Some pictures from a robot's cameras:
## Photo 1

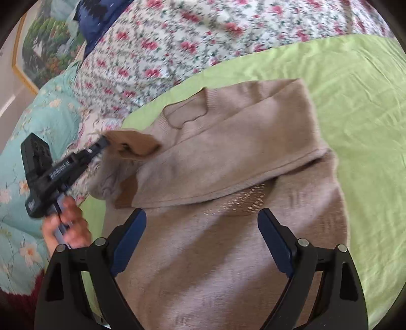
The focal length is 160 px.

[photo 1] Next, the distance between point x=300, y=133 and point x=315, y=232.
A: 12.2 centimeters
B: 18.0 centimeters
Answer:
A
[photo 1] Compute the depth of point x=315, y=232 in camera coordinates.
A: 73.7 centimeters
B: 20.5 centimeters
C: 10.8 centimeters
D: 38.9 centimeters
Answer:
C
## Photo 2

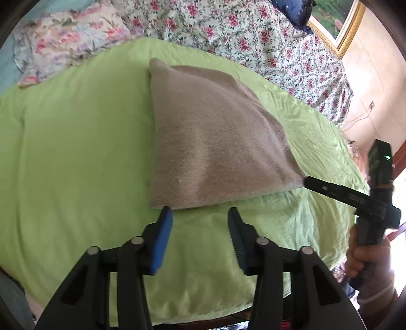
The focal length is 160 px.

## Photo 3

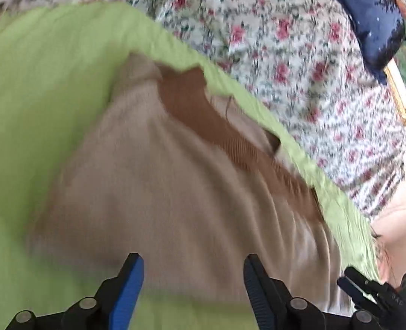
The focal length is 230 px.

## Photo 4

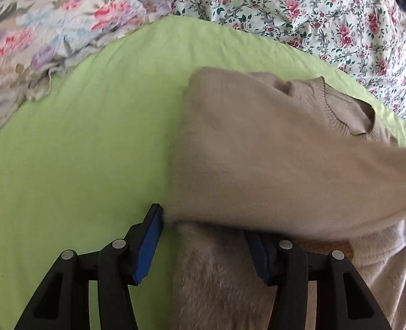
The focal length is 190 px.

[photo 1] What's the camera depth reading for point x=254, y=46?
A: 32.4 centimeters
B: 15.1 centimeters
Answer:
A
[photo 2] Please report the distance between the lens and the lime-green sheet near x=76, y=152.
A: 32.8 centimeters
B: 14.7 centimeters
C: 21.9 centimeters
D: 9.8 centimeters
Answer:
B
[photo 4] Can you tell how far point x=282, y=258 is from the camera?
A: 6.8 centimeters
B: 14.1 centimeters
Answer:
A
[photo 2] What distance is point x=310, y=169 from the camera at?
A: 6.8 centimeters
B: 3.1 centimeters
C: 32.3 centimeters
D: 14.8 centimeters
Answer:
C
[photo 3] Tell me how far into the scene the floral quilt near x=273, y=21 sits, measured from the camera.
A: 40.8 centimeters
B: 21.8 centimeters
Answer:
A
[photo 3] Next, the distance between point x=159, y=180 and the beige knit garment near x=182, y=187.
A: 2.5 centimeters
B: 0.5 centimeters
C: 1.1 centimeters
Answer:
A
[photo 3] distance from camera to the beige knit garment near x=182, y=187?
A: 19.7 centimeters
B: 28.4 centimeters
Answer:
A
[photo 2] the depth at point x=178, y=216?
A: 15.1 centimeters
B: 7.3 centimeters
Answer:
A
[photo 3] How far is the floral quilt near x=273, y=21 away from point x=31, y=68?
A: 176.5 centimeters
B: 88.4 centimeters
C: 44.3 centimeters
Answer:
C
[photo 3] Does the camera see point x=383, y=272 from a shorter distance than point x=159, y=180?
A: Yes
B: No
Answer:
B
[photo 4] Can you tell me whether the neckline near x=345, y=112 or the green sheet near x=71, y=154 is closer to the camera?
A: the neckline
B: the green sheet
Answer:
B
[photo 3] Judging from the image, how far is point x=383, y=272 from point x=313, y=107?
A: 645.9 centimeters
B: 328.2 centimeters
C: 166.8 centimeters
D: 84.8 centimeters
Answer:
C
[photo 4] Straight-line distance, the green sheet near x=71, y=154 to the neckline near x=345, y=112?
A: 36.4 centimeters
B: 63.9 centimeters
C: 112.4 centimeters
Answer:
A
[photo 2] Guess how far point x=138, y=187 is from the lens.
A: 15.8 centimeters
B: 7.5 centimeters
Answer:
A
